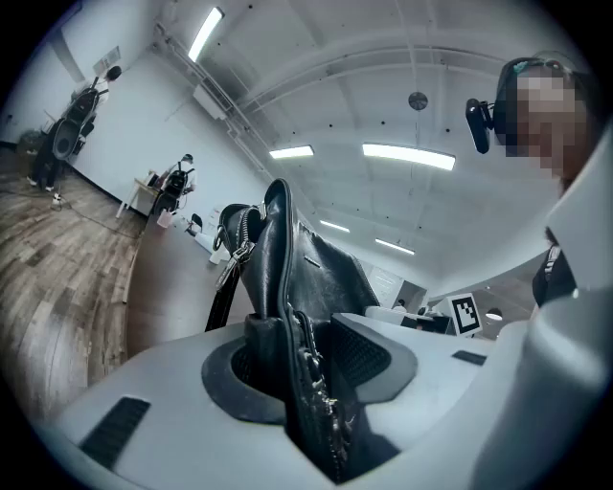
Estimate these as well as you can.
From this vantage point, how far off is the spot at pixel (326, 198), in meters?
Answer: About 5.234 m from the camera.
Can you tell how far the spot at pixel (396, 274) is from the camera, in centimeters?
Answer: Maybe 479.3 cm.
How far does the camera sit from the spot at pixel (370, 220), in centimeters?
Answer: 490.6 cm, roughly.
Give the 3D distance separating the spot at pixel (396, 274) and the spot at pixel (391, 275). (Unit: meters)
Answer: I get 0.183 m.
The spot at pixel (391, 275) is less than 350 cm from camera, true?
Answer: no
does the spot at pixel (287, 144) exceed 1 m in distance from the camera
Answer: yes
